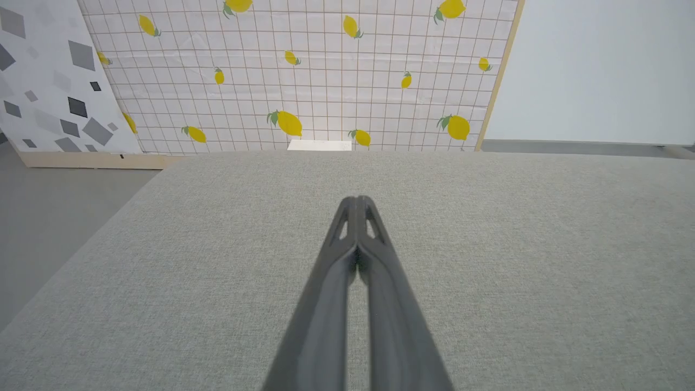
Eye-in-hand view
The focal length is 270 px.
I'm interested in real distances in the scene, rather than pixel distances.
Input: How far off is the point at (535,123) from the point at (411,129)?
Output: 0.543 meters.
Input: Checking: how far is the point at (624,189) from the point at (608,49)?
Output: 0.881 meters.
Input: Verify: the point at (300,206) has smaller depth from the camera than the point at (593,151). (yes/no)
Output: Yes.
